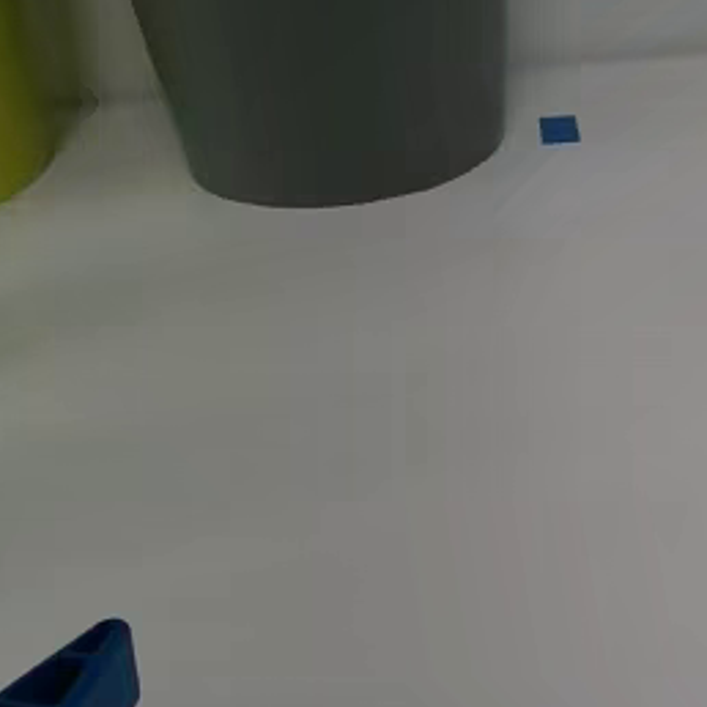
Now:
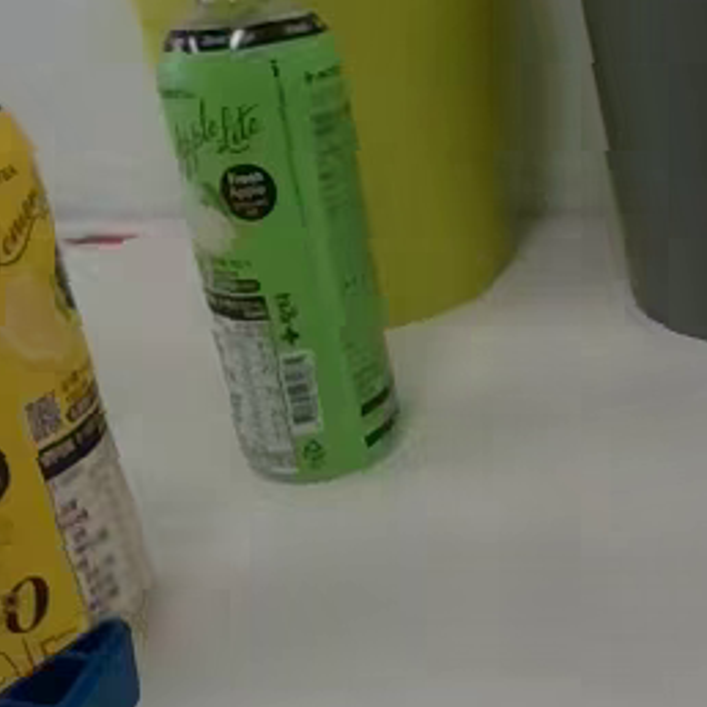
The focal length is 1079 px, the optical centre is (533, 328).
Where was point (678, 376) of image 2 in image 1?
[240, 247]
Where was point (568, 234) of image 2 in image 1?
[118, 116]
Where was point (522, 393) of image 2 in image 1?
[72, 285]
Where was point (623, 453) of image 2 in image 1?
[185, 330]
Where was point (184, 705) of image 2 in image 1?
out of view
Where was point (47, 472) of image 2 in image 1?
out of view
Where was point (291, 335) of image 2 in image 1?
out of view
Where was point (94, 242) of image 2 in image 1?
out of view
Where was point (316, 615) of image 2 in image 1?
out of view
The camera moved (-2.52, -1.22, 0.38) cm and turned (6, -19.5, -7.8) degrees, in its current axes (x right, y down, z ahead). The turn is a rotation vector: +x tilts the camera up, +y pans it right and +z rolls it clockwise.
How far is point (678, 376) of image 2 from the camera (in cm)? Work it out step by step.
In image 1: (240, 247)
Lens distortion: small
Corrected for the turn = (240, 247) rotated by (-6, 19.5, 7.8) degrees = (619, 349)
Parallax in x = 619 − 678 = -59 px
Pixels from centre = 619 − 533 = 86 px
Depth = (focal length × move right − pixels from centre × move ahead) / parallax = (1079 × (-2.52) − 86 × 0.38) / (-59) = (-2719.08 − 32.68) / (-59) = -2751.76 / (-59) = 46.6 cm
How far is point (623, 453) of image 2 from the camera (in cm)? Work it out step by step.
In image 1: (185, 330)
Lens distortion: small
Corrected for the turn = (185, 330) rotated by (-6, 19.5, 7.8) degrees = (557, 421)
Parallax in x = 557 − 623 = -66 px
Pixels from centre = 557 − 533 = 24 px
Depth = (focal length × move right − pixels from centre × move ahead) / parallax = (1079 × (-2.52) − 24 × 0.38) / (-66) = (-2719.08 − 9.12) / (-66) = -2728.2 / (-66) = 41.3 cm
